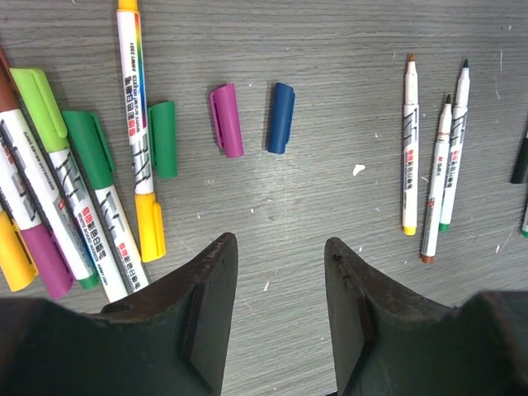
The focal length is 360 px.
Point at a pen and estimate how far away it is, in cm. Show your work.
Position in the image: (444, 124)
Edges: (427, 263), (448, 95)
Size in pixels = √((448 − 427)² + (263 − 95)²) = 169 px
Physical size ≈ 13.5 cm
Distance from the camera = focal length × physical size ÷ size in pixels = 360 × 13.5 ÷ 169 = 28.8 cm
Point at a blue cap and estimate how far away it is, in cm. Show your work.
Position in the image: (284, 94)
Edges: (278, 152), (285, 84)
Size in pixels = √((285 − 278)² + (152 − 84)²) = 68 px
Physical size ≈ 4.0 cm
Distance from the camera = focal length × physical size ÷ size in pixels = 360 × 4.0 ÷ 68 = 21.2 cm
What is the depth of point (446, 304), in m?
0.33
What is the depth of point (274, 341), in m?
0.27
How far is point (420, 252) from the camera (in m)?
0.30
